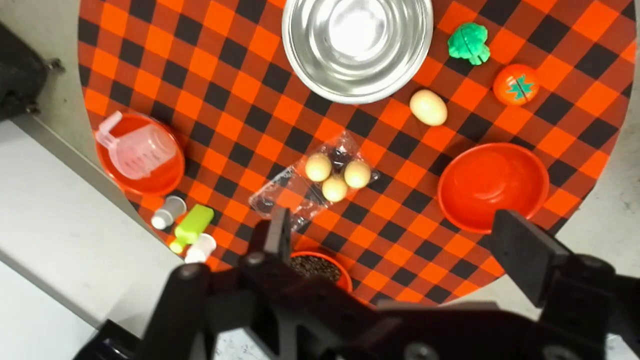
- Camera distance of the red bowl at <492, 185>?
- It's about 63.4 centimeters away.
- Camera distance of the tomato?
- It's about 52.1 centimeters away.
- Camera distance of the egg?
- It's about 55.1 centimeters away.
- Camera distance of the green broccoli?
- It's about 49.9 centimeters away.
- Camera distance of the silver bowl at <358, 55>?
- It's about 55.2 centimeters away.
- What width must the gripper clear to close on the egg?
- The egg: about 6.3 centimeters.
